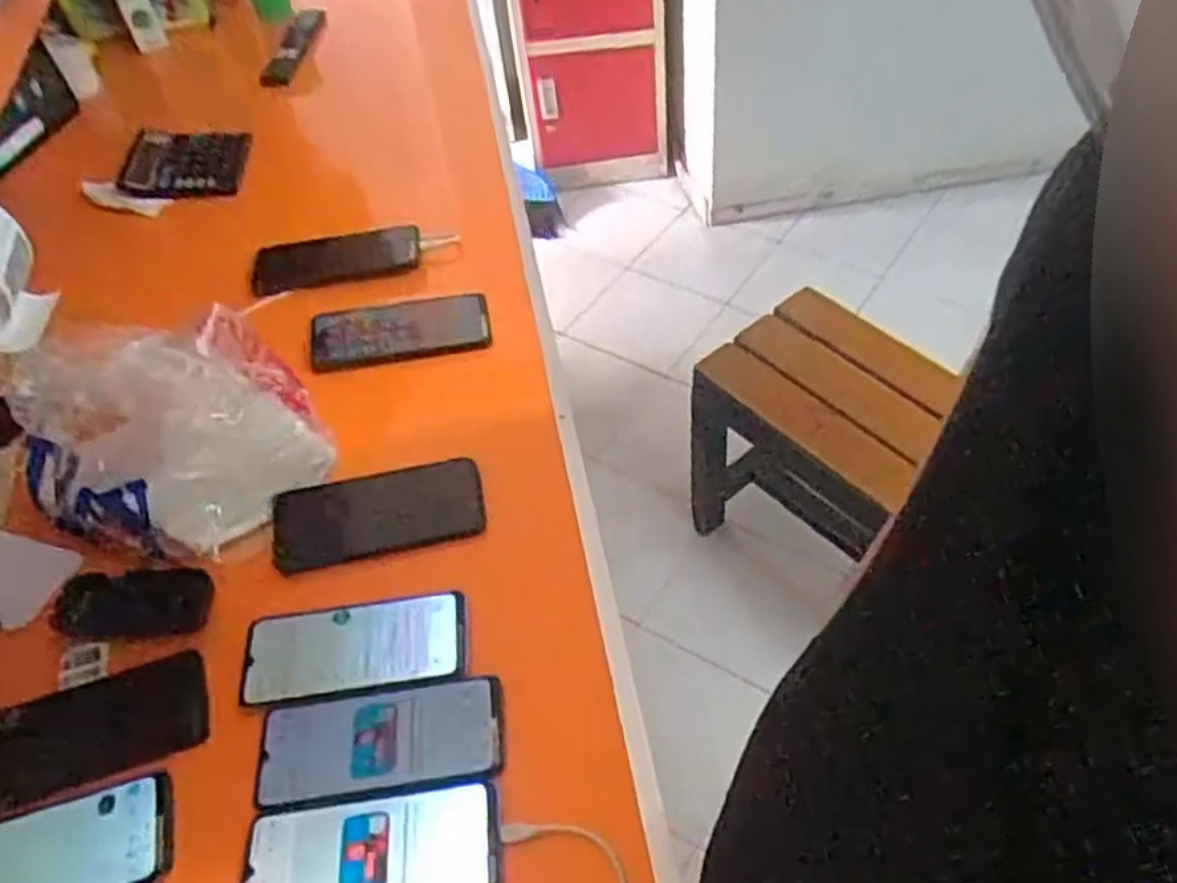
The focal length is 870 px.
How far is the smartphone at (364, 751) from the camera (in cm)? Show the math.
Opposite edges: (258, 762), (502, 724)
Real size across the view ≈ 17.2 cm
Apparent size = √((502 - 258)² + (762 - 724)²) = 247 px
Distance = focal length × real size / apparent size = 870 × 17.2 / 247 = 60.6 cm
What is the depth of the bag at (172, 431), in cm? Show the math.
Opposite edges: (25, 448), (336, 450)
Real size across the view ≈ 24.8 cm
Apparent size = √((336 - 25)² + (450 - 448)²) = 311 px
Distance = focal length × real size / apparent size = 870 × 24.8 / 311 = 69.4 cm
